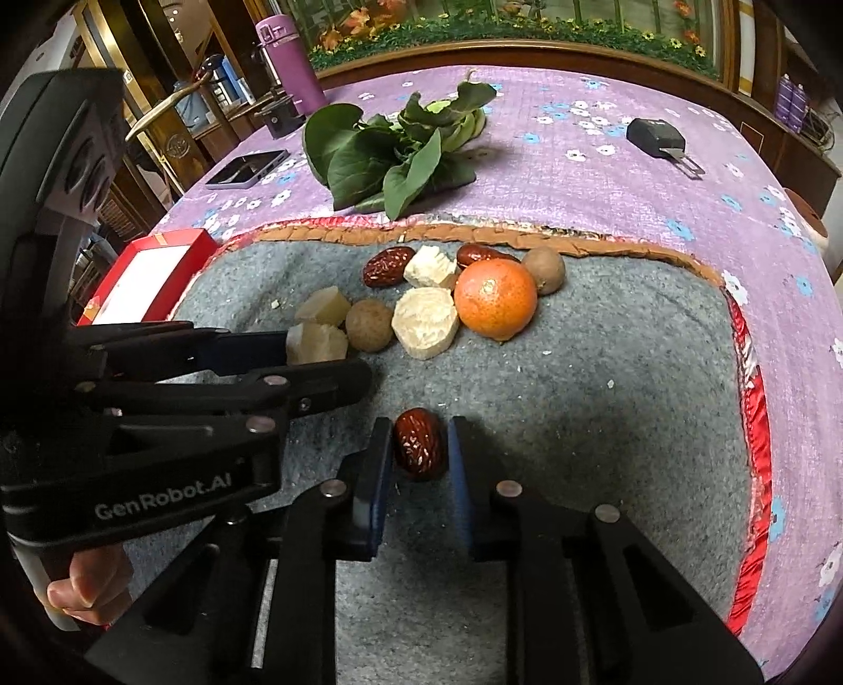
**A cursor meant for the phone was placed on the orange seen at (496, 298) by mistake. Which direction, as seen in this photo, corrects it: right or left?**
Left

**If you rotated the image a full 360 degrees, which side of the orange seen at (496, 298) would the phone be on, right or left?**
Left

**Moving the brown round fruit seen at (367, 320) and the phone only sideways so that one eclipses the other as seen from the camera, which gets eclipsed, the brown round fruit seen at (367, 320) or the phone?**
The phone

